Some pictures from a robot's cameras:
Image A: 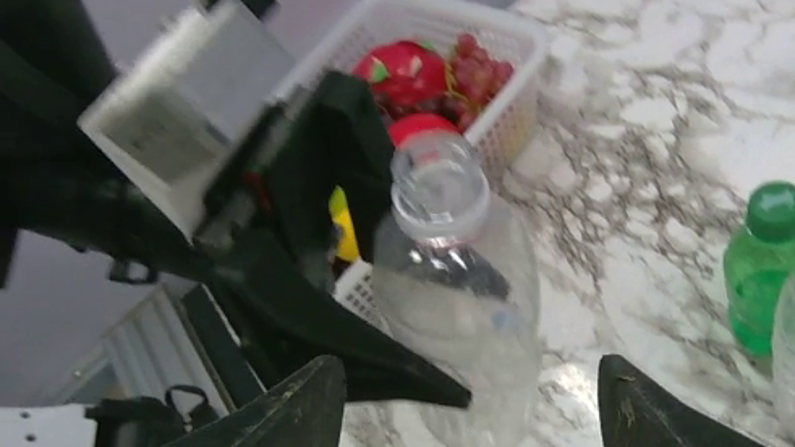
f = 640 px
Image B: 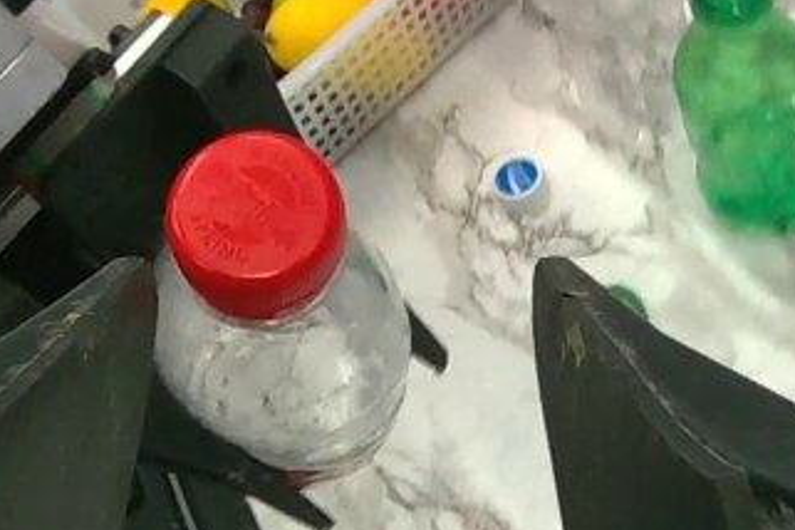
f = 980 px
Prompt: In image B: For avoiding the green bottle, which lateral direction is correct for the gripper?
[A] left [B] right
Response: A

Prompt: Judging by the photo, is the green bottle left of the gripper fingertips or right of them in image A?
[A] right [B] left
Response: A

